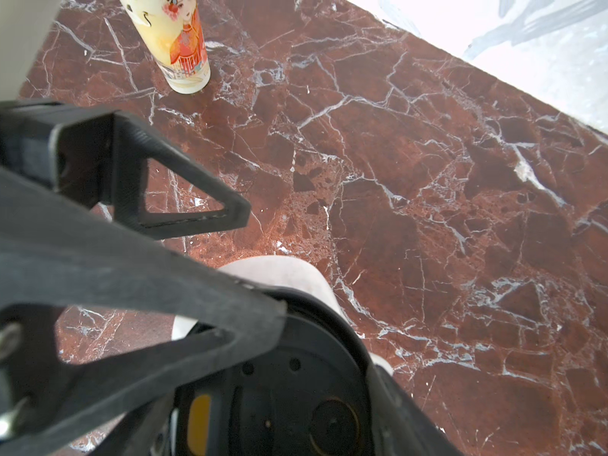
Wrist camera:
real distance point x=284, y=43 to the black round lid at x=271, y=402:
0.414 meters
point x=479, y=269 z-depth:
0.311 meters
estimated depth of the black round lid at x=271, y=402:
0.086 meters
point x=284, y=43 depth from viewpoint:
0.368 meters
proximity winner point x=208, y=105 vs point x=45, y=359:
Point x=45, y=359
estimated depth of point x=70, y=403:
0.057 meters
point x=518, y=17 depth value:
0.349 meters
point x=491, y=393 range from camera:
0.279 meters
